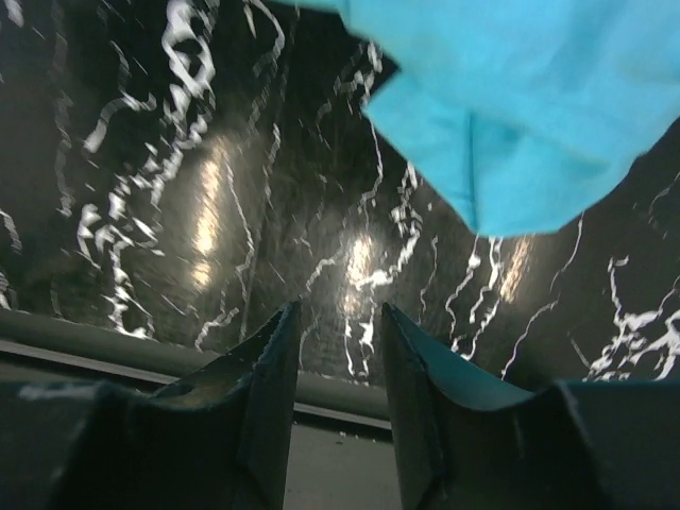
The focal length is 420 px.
Depth reading at the spot at [75, 55] (centimetres)? ~22 cm
Please determine whether the spot at [200, 20] is closer to the camera than the spot at [152, 217]. Reply YES or NO. YES
I want the one farther from the camera, the spot at [447, 373] or the spot at [87, 153]. the spot at [87, 153]
